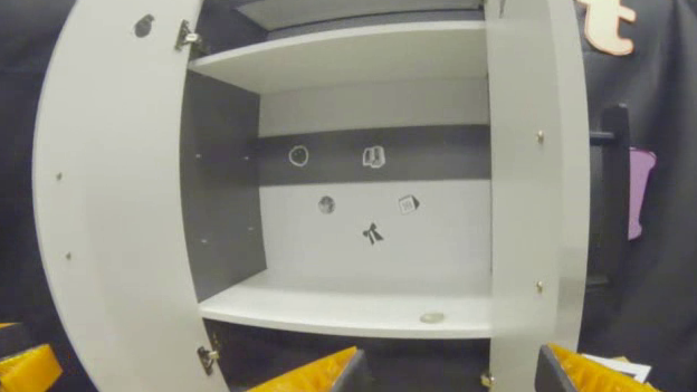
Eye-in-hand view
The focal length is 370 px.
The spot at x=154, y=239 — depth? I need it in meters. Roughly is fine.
That's 0.46 m.

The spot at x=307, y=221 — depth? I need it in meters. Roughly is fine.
That's 0.72 m.

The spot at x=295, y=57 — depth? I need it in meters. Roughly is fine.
That's 0.53 m.

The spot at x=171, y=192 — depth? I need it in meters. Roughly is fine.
That's 0.50 m.

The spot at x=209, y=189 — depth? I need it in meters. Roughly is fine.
That's 0.59 m.

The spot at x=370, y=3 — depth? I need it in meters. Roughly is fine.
That's 0.63 m.

